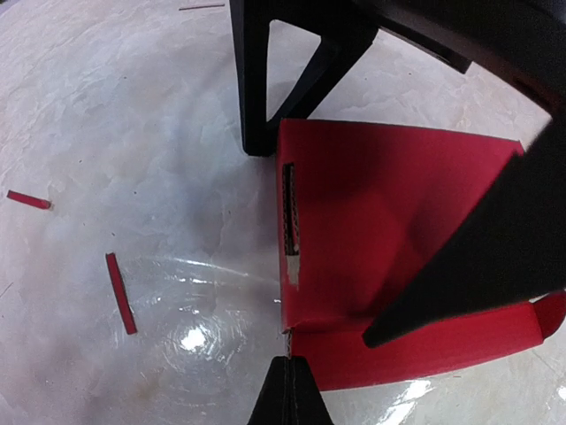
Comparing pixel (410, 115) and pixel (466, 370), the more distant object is pixel (410, 115).
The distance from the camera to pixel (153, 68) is 166 mm.
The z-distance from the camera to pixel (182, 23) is 186 mm.
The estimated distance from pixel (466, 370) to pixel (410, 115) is 135 mm.
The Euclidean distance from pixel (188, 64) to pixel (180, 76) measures 12 mm.
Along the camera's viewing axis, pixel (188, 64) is 168 mm out.
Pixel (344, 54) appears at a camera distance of 118 mm.
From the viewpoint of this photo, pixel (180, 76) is 163 mm away.
